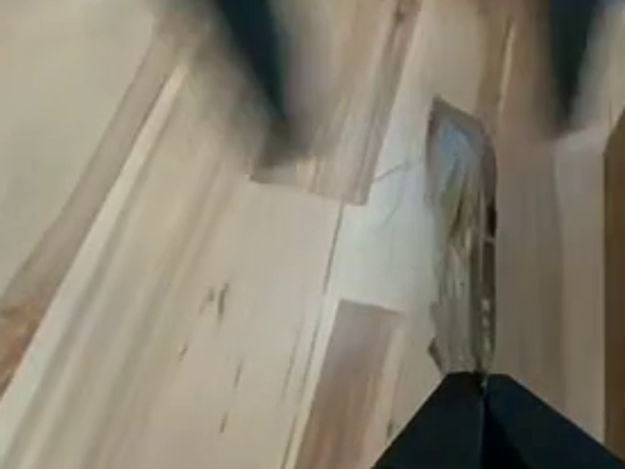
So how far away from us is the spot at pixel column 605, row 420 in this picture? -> The spot at pixel column 605, row 420 is at a depth of 8.7 inches.
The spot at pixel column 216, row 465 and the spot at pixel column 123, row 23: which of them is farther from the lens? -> Between the spot at pixel column 216, row 465 and the spot at pixel column 123, row 23, the greater distance from the camera belongs to the spot at pixel column 123, row 23.
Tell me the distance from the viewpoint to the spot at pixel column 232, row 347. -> The depth of the spot at pixel column 232, row 347 is 9.3 inches.
